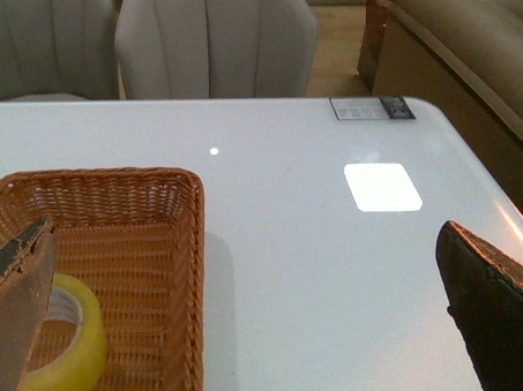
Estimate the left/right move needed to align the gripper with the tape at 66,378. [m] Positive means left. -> 0.120
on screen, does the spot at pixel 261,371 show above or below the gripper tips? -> below
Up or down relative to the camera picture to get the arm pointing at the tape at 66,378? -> down
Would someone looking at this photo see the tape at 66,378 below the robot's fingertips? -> yes
